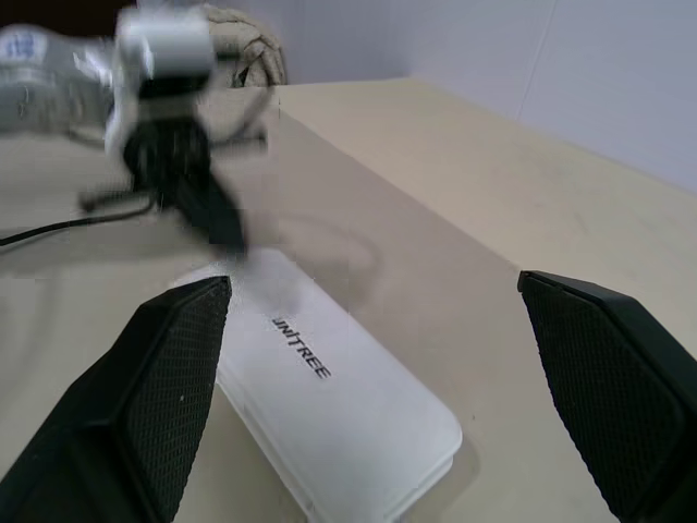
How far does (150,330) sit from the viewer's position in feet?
0.228

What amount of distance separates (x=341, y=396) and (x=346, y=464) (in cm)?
4.2

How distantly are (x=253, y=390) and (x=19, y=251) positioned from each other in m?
0.256

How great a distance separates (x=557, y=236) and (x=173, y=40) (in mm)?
407

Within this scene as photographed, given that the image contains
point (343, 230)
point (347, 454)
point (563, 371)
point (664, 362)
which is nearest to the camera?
point (664, 362)

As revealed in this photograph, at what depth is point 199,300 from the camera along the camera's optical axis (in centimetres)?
8.4

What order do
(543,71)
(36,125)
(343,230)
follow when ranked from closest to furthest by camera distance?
(36,125)
(343,230)
(543,71)

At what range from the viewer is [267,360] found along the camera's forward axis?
10.80 inches

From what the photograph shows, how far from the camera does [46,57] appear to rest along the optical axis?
0.285m

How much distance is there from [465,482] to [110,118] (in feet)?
1.067

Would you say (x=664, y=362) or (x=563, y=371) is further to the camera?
(x=563, y=371)

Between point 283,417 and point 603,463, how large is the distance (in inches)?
7.69

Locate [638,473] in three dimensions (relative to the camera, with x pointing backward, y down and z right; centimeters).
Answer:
(-6.3, 3.2, 4.4)

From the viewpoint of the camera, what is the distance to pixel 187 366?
76mm

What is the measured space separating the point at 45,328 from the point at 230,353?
0.439 ft

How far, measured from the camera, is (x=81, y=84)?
0.963 ft

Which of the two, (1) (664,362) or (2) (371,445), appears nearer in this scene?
(1) (664,362)

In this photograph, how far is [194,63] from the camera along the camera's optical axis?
0.761ft

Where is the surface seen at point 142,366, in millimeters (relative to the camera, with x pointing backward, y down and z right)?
(-63, 16, -29)

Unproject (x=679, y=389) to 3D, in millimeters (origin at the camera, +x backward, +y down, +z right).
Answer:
(-58, 18, 46)

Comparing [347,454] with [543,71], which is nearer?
[347,454]

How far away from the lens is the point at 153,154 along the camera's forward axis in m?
0.268

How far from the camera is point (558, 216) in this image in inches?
19.78
